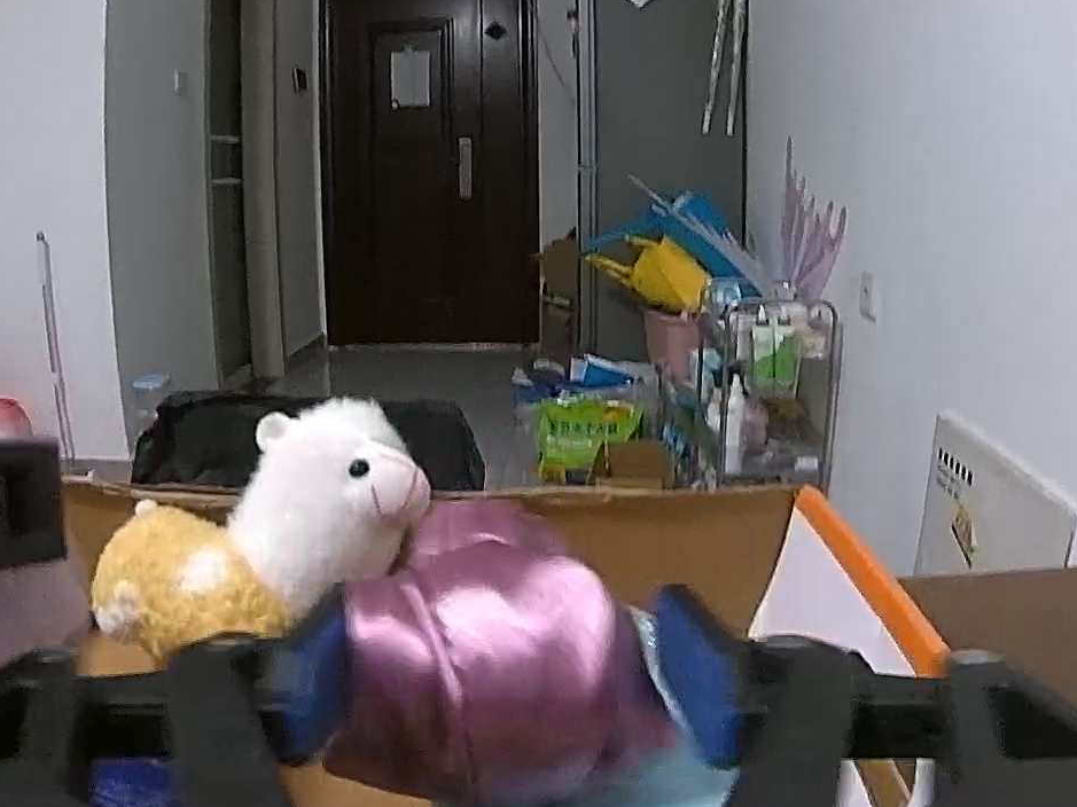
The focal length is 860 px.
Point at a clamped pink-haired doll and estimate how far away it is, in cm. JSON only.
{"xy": [498, 686], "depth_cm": 11.3}
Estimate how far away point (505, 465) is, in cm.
278.7
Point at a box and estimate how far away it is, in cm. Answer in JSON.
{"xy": [842, 549], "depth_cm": 25.8}
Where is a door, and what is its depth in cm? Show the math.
Position in the image: (429, 146)
Endpoints: (323, 153), (538, 150)
Span in pixels = sqrt((538 - 323)^2 + (153 - 150)^2) = 215 px
Physical span ≈ 116.1 cm
Depth = focal length * physical span / span in pixels = 860 * 116.1 / 215 = 464.4 cm
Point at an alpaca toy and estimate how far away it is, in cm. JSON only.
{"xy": [327, 491], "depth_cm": 26.5}
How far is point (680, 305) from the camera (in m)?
2.338
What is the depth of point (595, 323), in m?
2.805
